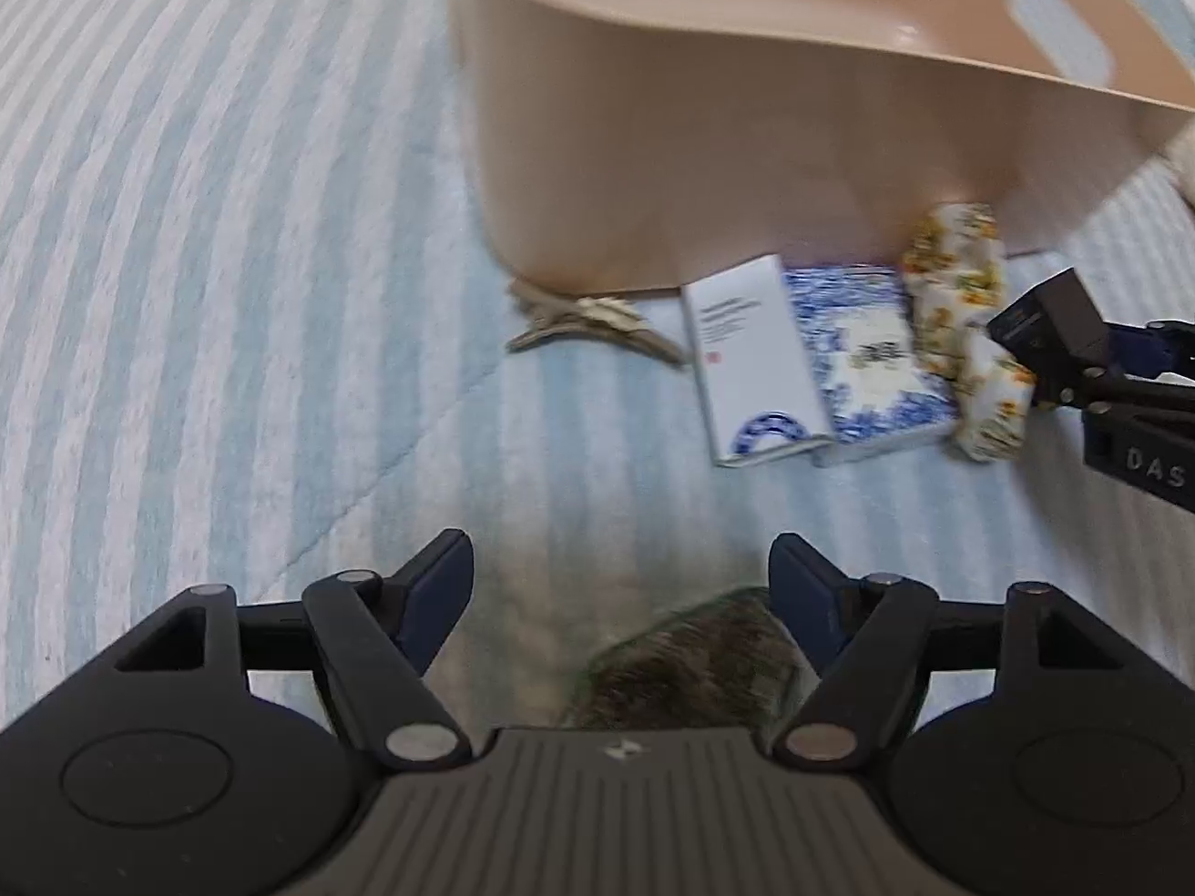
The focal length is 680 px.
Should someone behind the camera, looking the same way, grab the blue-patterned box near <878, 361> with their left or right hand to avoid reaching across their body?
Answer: right
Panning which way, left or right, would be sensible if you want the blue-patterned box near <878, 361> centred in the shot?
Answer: right
